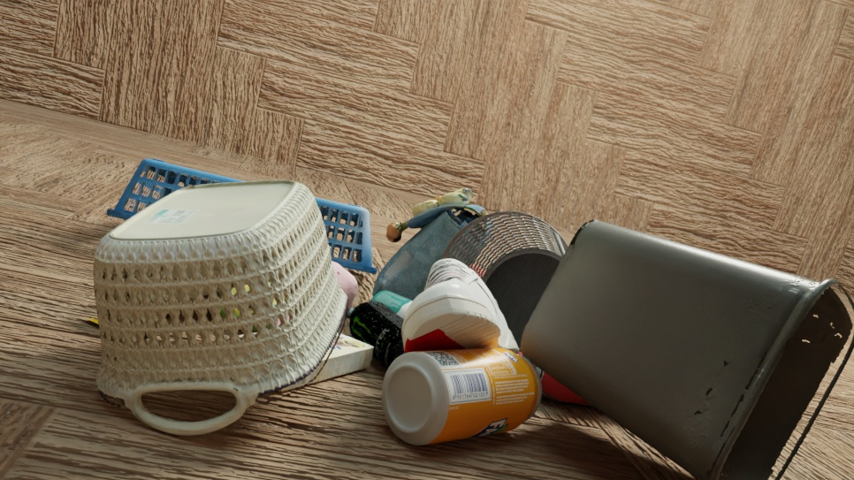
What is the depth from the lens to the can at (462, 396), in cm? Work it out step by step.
Edge pixels: (382, 400), (541, 392)
Physical size across the line of sight ~ 14.2 cm
Size in pixels = sqrt((541 - 382)**2 + (400 - 392)**2) = 159 px
Focal length ~ 810 px
Depth = focal length * physical size / size in pixels = 810 * 14.2 / 159 = 72.3 cm
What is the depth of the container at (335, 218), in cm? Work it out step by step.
Edge pixels: (126, 185), (372, 242)
Physical size across the line of sight ~ 36.7 cm
Size in pixels = sqrt((372 - 126)**2 + (242 - 185)**2) = 253 px
Depth = focal length * physical size / size in pixels = 810 * 36.7 / 253 = 117.5 cm
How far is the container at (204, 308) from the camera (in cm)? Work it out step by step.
Edge pixels: (212, 183), (212, 432)
Physical size across the line of sight ~ 20.9 cm
Size in pixels = 432 - 183 = 249 px
Depth = focal length * physical size / size in pixels = 810 * 20.9 / 249 = 68.0 cm
